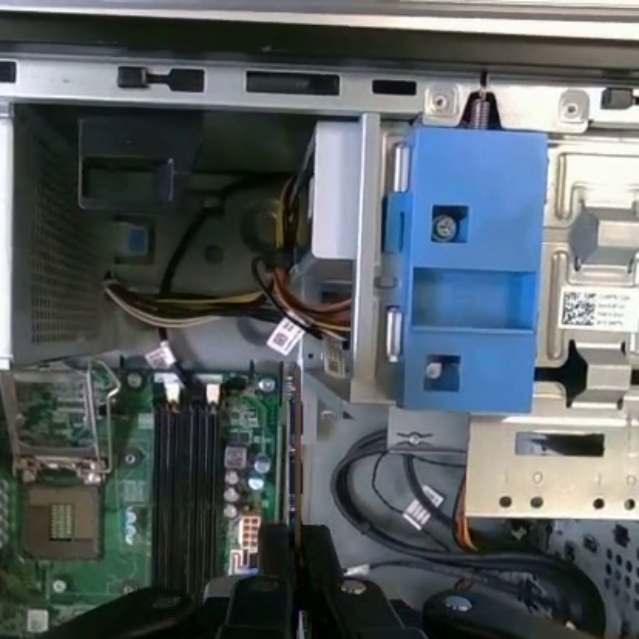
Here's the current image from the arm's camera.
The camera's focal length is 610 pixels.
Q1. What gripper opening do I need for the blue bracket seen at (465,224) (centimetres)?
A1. 4.1 cm

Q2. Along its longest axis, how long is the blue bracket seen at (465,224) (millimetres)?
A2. 81 mm

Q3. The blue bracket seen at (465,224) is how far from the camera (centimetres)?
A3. 17.9 cm

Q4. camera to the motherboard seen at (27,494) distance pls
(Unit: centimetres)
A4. 33.7 cm

